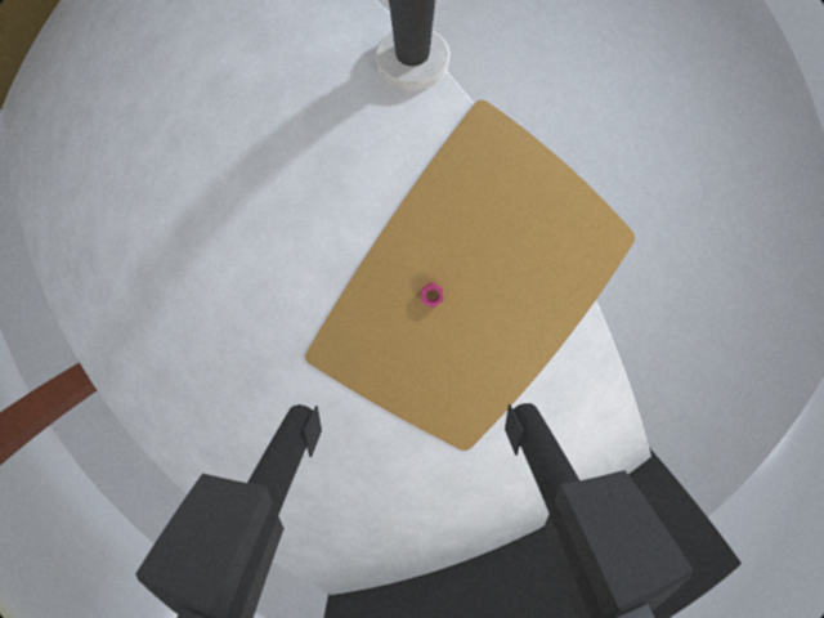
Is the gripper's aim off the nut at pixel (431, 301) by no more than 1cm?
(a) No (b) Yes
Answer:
(a)
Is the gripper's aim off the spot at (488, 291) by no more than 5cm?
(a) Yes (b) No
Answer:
(b)
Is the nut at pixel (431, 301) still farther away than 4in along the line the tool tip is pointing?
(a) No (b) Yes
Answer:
(b)
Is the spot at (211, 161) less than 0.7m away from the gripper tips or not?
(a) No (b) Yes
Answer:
(b)
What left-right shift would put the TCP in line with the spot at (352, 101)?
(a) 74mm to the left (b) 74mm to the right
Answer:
(a)
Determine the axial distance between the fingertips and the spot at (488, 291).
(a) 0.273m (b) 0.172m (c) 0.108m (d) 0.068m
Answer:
(a)
